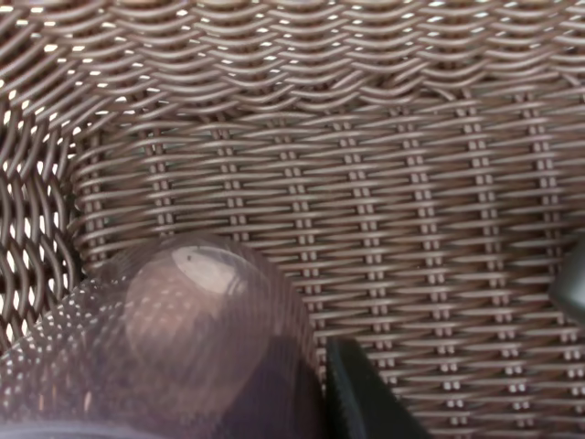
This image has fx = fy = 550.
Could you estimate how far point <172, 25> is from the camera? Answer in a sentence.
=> The z-distance from the camera to point <172, 25> is 19.1 centimetres.
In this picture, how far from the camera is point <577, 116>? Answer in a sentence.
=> Seen from the camera, point <577, 116> lies at a depth of 21.5 centimetres.
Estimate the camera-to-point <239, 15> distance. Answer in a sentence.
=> Measured from the camera, point <239, 15> is 19.1 centimetres away.
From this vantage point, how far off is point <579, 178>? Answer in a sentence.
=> Looking through the camera, point <579, 178> is about 21.3 centimetres away.
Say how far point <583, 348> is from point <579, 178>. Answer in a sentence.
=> Taking depth into account, point <583, 348> and point <579, 178> are 6.3 centimetres apart.
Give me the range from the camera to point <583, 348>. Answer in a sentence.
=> From the viewpoint of this photo, point <583, 348> is 20.8 centimetres away.
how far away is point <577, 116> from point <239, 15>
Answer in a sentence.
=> The real-world distance between point <239, 15> and point <577, 116> is approximately 13.3 centimetres.
